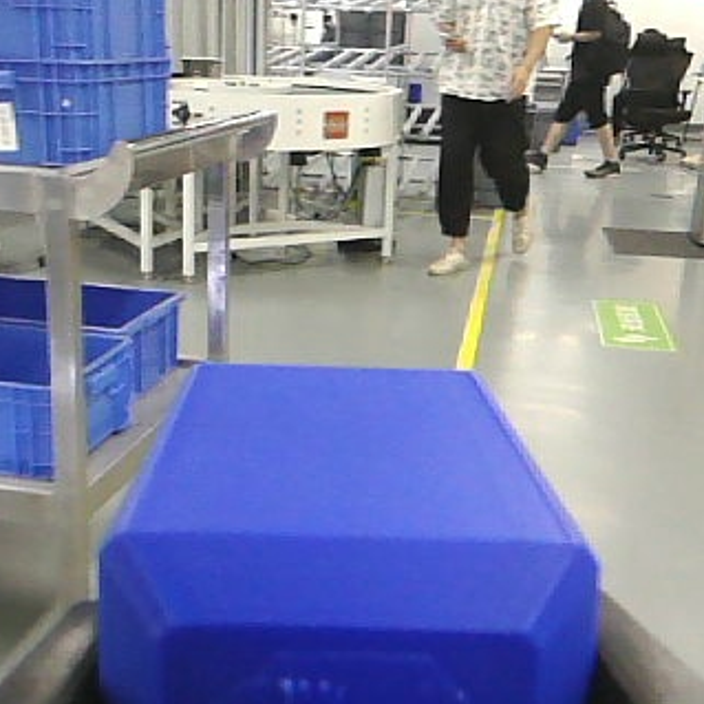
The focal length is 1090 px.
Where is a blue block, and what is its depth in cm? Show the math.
Location: (343, 550)
Endpoints: (100, 666), (592, 666)
Apparent size = 592 - 100 = 492 px
True size ≈ 4.5 cm
Distance from the camera = focal length * true size / apparent size = 1090 * 4.5 / 492 = 10.0 cm
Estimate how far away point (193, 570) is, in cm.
9.8
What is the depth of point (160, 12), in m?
1.923
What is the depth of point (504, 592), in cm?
9.4
